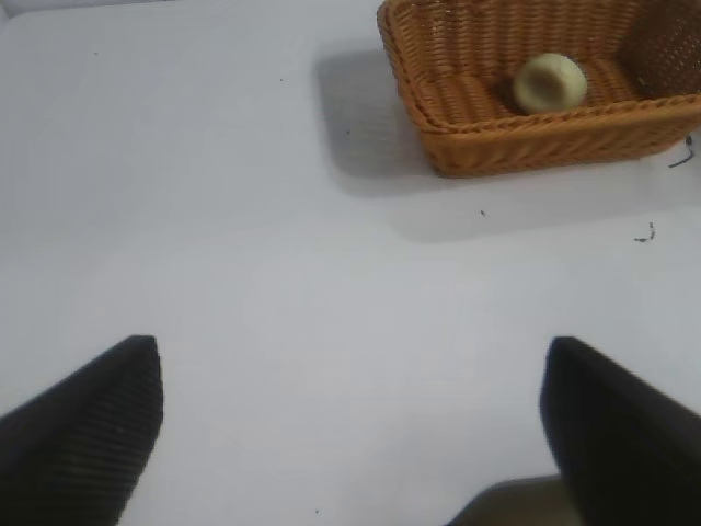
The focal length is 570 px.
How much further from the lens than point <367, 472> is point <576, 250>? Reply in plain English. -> Seen from the camera, point <576, 250> lies further off than point <367, 472> by about 9.0 centimeters.
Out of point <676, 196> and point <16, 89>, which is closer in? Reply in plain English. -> Depth-wise, of point <676, 196> and point <16, 89>, the nearer is point <676, 196>.
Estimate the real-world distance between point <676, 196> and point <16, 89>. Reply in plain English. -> The straight-line distance between point <676, 196> and point <16, 89> is 57.0 centimeters.
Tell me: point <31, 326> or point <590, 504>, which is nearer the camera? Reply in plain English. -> Of point <31, 326> and point <590, 504>, the shallower in depth is point <590, 504>.
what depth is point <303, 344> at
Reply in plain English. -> The camera sees point <303, 344> at a depth of 36.5 centimeters.
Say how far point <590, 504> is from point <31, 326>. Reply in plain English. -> The vector from point <590, 504> to point <31, 326> has a length of 37.8 centimeters.
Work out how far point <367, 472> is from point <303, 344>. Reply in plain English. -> In the real scene, point <367, 472> and point <303, 344> are separated by 8.9 centimeters, point to point.
